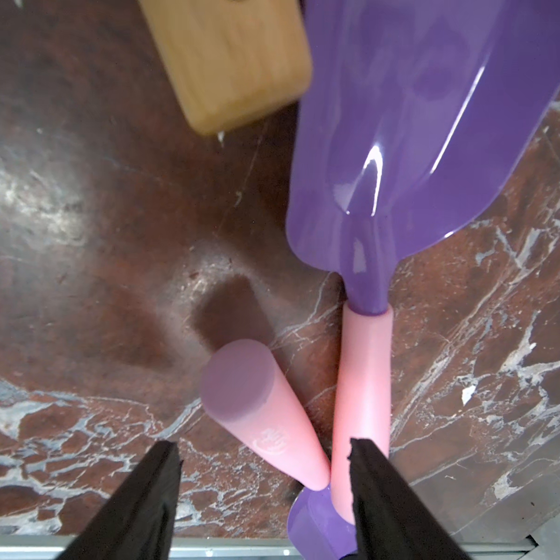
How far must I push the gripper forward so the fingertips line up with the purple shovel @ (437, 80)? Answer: 23mm
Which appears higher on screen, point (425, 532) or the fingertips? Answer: the fingertips
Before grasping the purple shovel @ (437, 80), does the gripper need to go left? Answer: no
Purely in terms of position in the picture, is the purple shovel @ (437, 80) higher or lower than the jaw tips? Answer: higher
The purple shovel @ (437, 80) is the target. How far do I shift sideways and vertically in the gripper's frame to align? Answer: 41mm to the right and 94mm up
